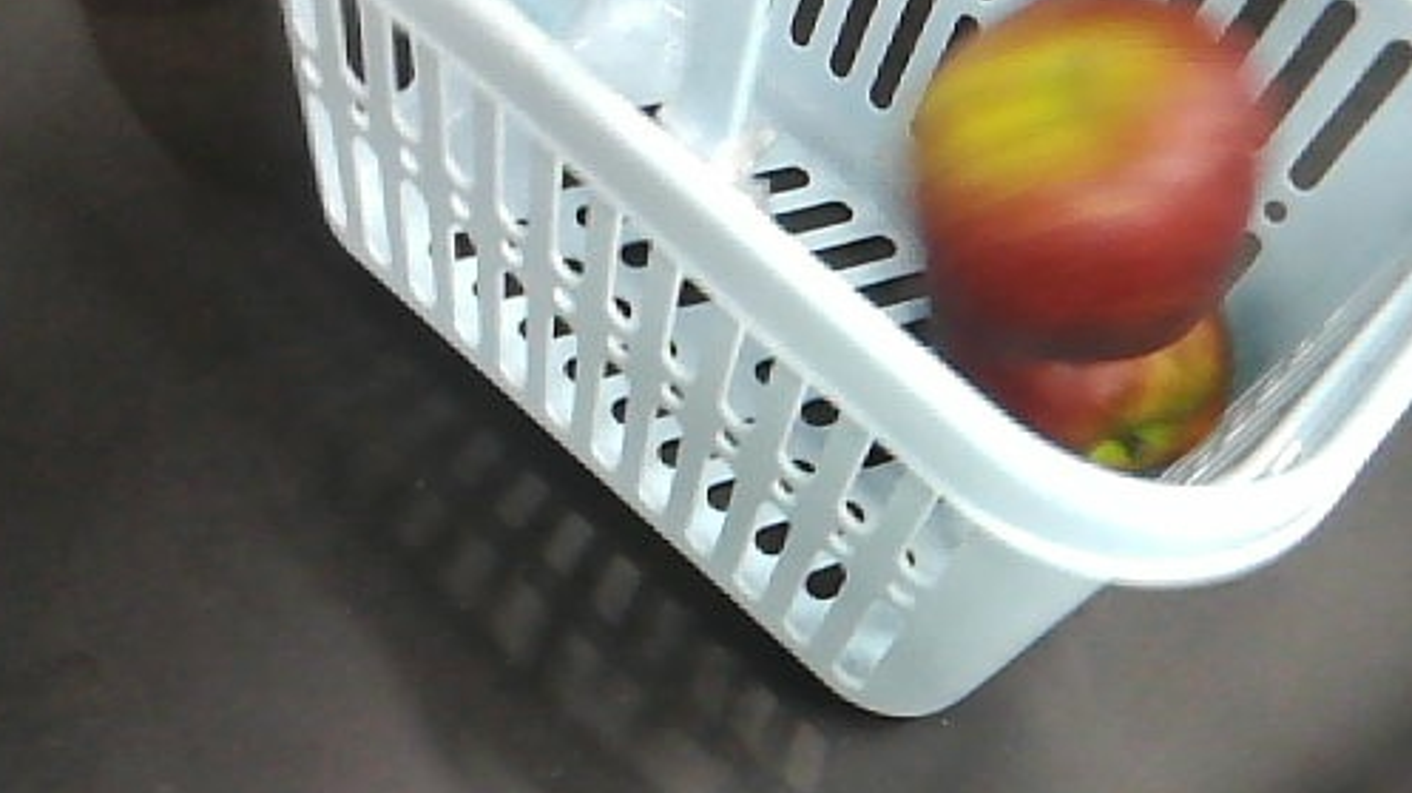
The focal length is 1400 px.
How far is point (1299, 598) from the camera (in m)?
0.401
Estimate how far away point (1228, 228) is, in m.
0.315
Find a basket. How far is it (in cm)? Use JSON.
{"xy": [865, 530], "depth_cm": 28.3}
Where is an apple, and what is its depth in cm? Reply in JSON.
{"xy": [1092, 132], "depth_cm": 30.7}
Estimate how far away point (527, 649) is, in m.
0.348
